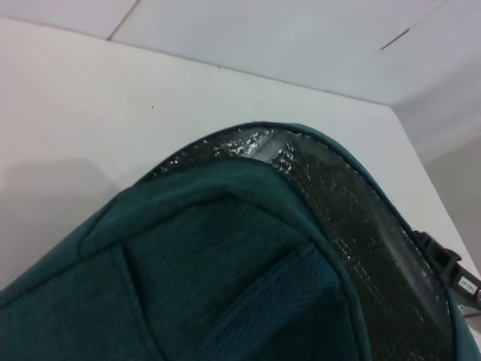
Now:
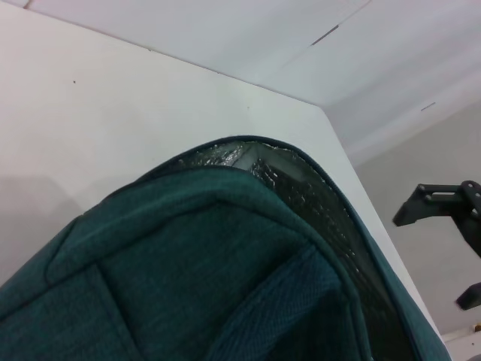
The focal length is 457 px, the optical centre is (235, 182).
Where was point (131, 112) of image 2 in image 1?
[203, 131]
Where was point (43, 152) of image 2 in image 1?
[127, 177]
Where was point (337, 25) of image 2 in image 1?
[408, 29]
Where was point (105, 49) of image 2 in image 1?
[179, 70]
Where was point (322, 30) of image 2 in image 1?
[391, 35]
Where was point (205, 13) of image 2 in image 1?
[273, 30]
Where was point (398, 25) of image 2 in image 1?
[474, 25]
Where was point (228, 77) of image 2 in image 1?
[294, 85]
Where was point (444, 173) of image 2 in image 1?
out of view
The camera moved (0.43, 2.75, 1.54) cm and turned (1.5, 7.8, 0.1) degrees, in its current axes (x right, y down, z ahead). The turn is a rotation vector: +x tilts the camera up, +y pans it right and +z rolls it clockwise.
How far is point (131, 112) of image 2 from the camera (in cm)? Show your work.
In image 1: (203, 131)
Lens distortion: small
Corrected for the turn = (203, 131) rotated by (-1.5, -7.8, -0.1) degrees = (140, 142)
Parallax in y = 142 - 112 = 30 px
Pixels from centre = 142 - 182 = -40 px
Depth = (focal length × move down - pixels from centre × move ahead) / parallax = (457 × 2.75 - (-40) × 1.54) / 30 = (1256.75 - (-61.6)) / 30 = 1318.35 / 30 = 43.9 cm
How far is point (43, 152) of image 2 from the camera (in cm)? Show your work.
In image 1: (127, 177)
Lens distortion: small
Corrected for the turn = (127, 177) rotated by (-1.5, -7.8, -0.1) degrees = (59, 189)
Parallax in y = 189 - 152 = 37 px
Pixels from centre = 189 - 182 = 7 px
Depth = (focal length × move down - pixels from centre × move ahead) / parallax = (457 × 2.75 - 7 × 1.54) / 37 = (1256.75 - 10.78) / 37 = 1245.97 / 37 = 33.7 cm
